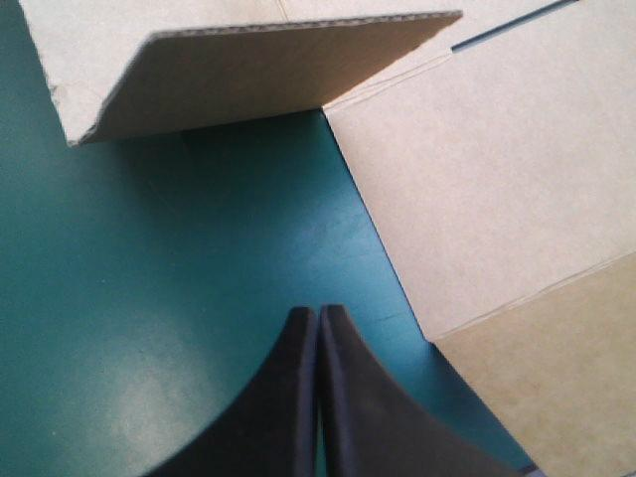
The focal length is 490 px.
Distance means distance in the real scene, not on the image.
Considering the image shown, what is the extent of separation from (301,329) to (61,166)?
153 mm

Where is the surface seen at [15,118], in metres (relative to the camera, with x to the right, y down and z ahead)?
(-0.127, -0.041, 0.212)

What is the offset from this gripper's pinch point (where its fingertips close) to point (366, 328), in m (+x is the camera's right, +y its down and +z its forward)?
(0.018, 0.012, 0.068)

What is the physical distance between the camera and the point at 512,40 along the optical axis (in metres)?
0.207

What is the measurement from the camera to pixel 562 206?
0.193 meters

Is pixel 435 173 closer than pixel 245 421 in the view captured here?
No

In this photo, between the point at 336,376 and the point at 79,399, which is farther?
the point at 79,399

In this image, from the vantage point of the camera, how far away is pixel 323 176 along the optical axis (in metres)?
0.200

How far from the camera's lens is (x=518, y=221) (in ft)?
0.633

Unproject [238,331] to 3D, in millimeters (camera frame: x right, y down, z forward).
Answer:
(-29, 45, 190)

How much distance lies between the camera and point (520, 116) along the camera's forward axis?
7.90 inches

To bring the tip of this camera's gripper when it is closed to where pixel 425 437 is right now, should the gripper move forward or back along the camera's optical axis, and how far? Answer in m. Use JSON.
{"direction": "back", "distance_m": 0.054}

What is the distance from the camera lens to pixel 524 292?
188 mm

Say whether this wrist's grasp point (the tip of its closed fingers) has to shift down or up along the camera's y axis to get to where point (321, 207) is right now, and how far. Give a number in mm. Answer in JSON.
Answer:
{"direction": "up", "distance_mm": 34}

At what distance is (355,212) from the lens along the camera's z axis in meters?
0.197

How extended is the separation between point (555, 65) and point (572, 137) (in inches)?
1.25

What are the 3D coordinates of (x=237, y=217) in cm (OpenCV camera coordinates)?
(-3.1, 0.1, 19.8)

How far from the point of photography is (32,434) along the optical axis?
18.7 cm

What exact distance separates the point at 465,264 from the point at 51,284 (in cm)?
16.4

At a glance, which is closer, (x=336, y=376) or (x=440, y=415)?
(x=336, y=376)

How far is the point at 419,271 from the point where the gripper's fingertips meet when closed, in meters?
0.082

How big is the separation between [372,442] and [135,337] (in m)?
0.149

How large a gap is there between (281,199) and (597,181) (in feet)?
0.408

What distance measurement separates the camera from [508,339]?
184mm

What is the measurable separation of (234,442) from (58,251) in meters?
0.163
